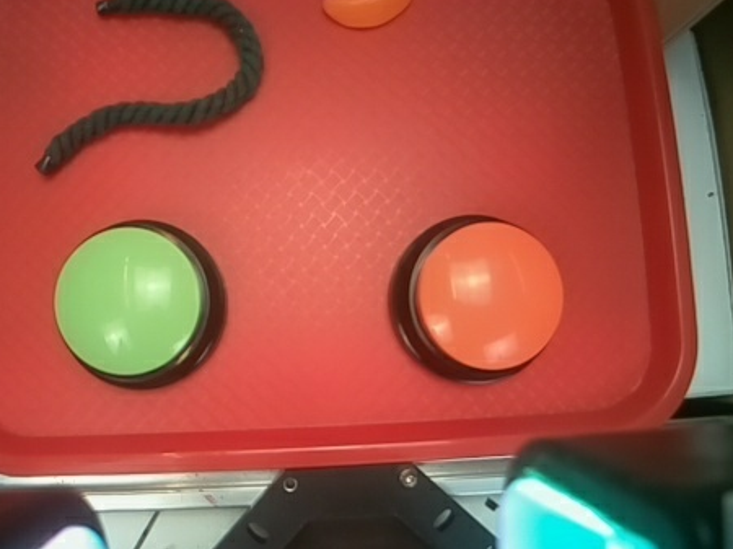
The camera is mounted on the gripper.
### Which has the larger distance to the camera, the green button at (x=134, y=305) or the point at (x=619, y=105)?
the point at (x=619, y=105)

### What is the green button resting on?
a red tray

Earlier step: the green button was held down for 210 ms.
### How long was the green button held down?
210 ms

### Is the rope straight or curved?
The rope is curved.

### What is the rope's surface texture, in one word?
twisted

